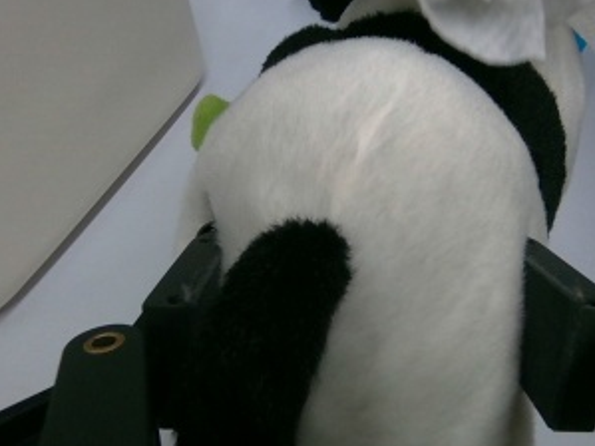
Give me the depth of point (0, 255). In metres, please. 0.22 m
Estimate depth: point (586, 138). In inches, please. 11 in
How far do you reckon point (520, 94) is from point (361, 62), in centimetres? 6 cm
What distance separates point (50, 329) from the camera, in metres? 0.24 m
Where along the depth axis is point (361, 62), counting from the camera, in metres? 0.10 m
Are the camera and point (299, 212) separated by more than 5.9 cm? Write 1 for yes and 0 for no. 1
